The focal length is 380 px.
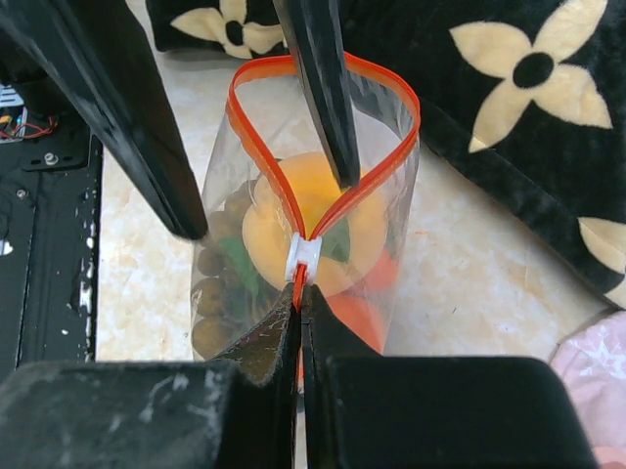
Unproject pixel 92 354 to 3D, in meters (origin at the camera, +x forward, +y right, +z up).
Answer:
(0.363, -0.211, -0.112)

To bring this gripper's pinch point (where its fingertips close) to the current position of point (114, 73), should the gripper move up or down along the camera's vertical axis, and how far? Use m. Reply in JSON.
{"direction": "up", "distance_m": 0.050}

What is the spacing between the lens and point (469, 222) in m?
0.447

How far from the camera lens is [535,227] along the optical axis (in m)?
0.396

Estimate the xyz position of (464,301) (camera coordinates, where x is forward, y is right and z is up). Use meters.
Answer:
(0.407, 0.161, -0.068)

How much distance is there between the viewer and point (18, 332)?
362 millimetres

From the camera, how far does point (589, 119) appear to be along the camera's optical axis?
1.129 ft

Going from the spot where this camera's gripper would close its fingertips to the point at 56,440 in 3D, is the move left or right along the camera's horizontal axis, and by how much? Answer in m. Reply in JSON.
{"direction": "left", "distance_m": 0.016}

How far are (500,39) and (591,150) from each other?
13.3 cm

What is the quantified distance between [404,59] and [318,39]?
14.94 inches

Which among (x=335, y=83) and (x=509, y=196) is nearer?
(x=335, y=83)

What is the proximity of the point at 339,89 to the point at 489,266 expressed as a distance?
0.401m

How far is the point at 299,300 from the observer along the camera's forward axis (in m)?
0.121

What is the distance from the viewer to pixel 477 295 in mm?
410

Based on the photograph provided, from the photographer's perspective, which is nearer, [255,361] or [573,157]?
[255,361]

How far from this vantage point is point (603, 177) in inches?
13.73

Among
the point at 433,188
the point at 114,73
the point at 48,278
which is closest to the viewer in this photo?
the point at 114,73

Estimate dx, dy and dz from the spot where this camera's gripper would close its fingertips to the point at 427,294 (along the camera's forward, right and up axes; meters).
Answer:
(0.259, 0.126, -0.041)

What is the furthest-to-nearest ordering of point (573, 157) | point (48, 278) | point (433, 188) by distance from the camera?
point (433, 188), point (48, 278), point (573, 157)

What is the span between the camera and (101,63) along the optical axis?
2.63 inches

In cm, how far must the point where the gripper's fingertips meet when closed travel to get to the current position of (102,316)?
31.4

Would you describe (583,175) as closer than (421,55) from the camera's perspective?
Yes

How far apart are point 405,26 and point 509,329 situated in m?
0.331

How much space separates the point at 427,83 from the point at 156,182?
394 millimetres

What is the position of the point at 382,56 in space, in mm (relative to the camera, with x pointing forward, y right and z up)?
(418, 77, 199)

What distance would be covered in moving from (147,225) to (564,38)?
450 mm

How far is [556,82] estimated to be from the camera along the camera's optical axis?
0.346 meters
